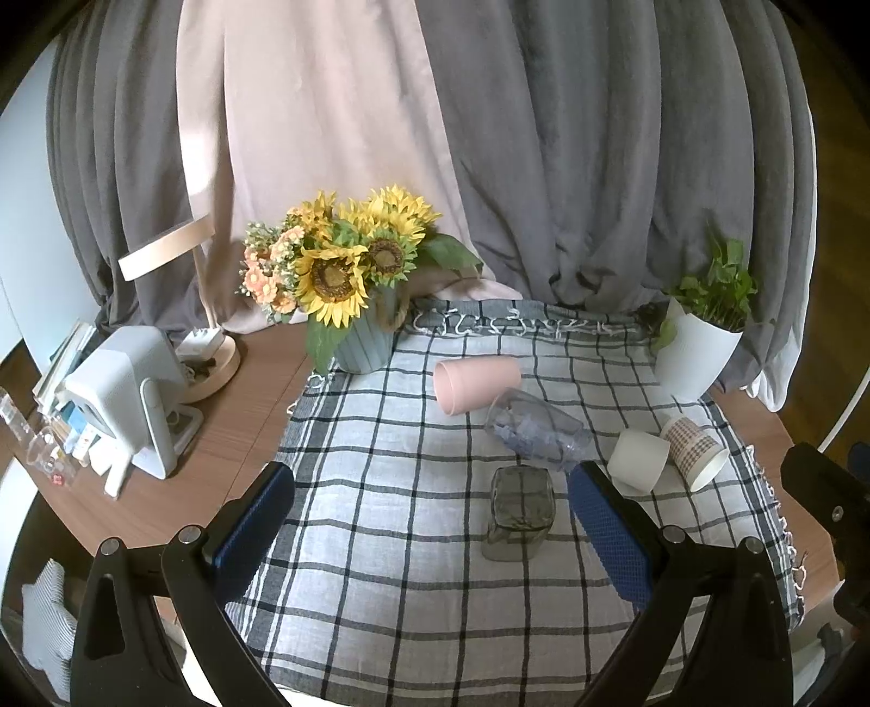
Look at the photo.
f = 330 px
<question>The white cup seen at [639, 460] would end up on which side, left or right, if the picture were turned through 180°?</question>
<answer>left</answer>
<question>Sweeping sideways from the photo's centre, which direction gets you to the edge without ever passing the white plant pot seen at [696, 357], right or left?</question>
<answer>left</answer>
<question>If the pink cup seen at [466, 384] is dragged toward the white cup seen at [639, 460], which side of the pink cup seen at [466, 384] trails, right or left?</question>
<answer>left</answer>
